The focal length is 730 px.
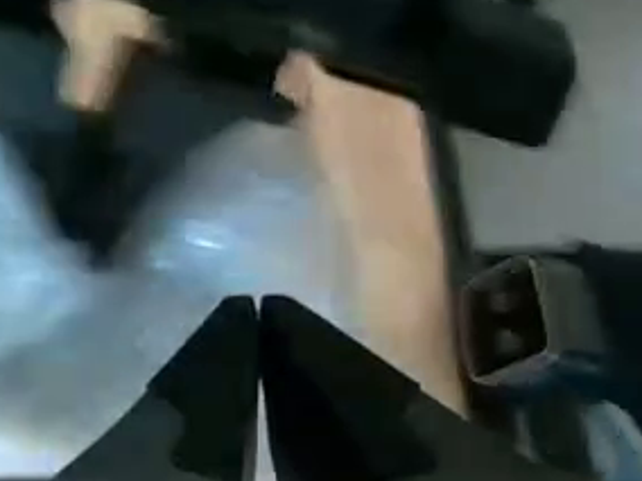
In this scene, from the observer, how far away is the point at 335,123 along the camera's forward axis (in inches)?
14.80

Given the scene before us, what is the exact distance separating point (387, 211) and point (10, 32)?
0.25 metres

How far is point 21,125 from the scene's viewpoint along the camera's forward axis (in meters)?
0.14

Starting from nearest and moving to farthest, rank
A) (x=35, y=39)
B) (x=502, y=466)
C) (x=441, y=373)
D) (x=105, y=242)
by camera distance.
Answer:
(x=502, y=466)
(x=35, y=39)
(x=105, y=242)
(x=441, y=373)

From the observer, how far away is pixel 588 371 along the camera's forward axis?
0.30m

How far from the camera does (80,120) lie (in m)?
0.15

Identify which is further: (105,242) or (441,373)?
(441,373)

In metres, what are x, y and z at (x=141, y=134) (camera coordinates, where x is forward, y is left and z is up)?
(0.147, 0.037, 0.022)

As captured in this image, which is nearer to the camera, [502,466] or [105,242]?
[502,466]

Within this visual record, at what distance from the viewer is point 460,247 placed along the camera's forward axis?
370mm

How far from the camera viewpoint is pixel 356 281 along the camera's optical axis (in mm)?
335

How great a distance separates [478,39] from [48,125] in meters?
0.09

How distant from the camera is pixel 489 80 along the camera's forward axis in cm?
16.8

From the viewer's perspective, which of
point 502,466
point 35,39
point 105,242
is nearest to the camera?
point 502,466

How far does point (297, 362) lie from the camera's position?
0.08m

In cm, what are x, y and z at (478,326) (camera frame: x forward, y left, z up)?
(32.5, -6.4, -3.5)

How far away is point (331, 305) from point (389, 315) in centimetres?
3.0

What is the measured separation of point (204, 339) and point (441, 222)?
0.30m

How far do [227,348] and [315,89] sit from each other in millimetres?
311

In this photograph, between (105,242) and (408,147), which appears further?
(408,147)

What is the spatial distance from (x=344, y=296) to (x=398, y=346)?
1.23 inches

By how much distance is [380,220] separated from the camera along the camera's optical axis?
36.0 cm

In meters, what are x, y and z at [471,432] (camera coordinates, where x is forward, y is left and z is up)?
(0.070, -0.013, -0.017)
